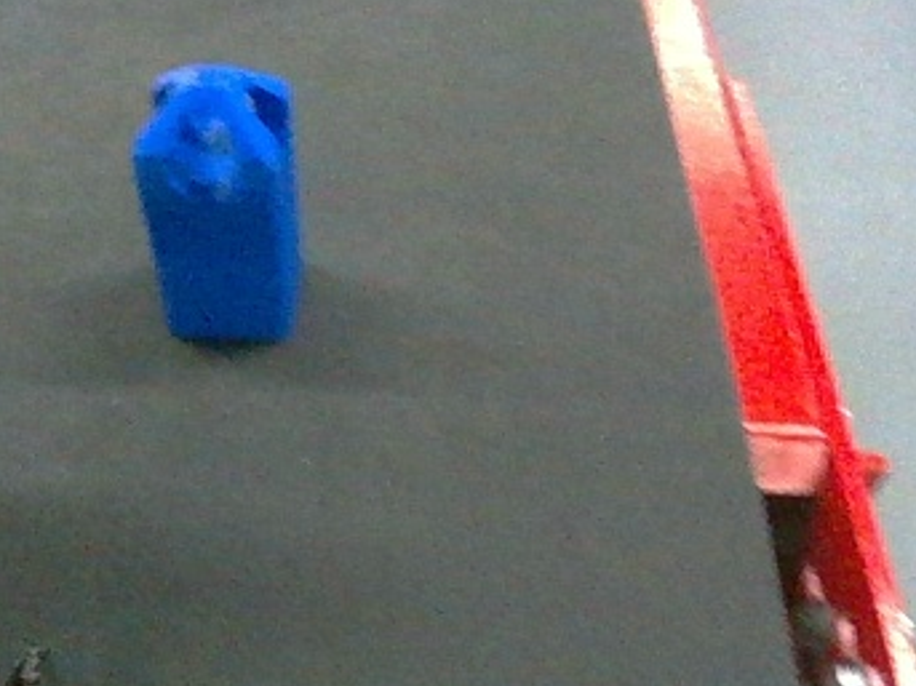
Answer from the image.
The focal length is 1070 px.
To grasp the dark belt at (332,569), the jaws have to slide left.
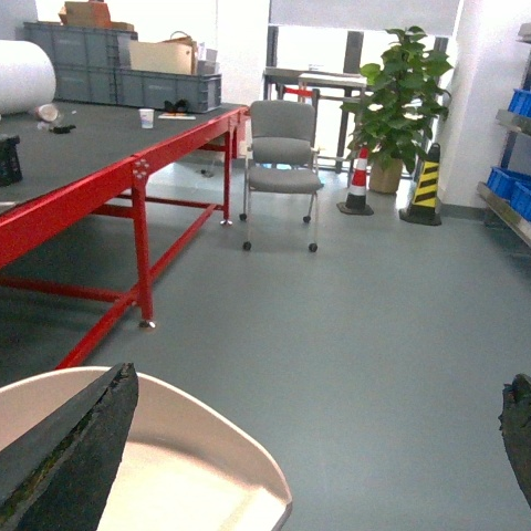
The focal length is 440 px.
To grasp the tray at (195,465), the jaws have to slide left.
